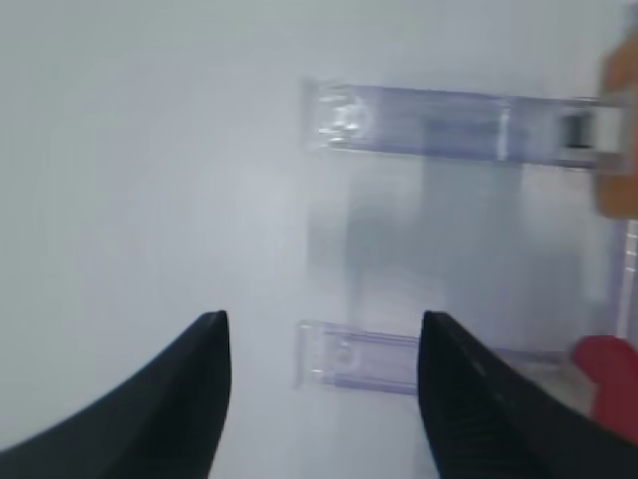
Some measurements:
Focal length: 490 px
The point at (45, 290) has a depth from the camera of 291 millimeters.
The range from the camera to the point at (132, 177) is 279 millimeters.
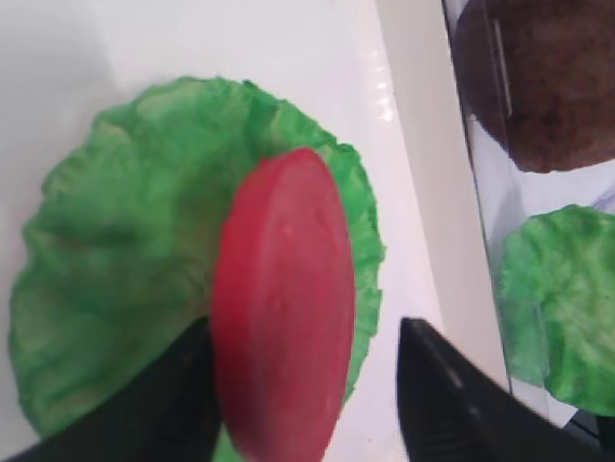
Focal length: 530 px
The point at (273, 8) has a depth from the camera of 170 millimeters.
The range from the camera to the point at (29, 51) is 131 millimeters.
